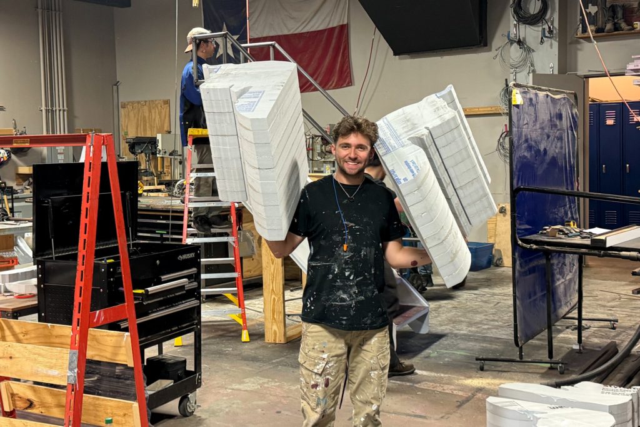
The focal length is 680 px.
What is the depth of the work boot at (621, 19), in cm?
806.2
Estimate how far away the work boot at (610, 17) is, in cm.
809.4
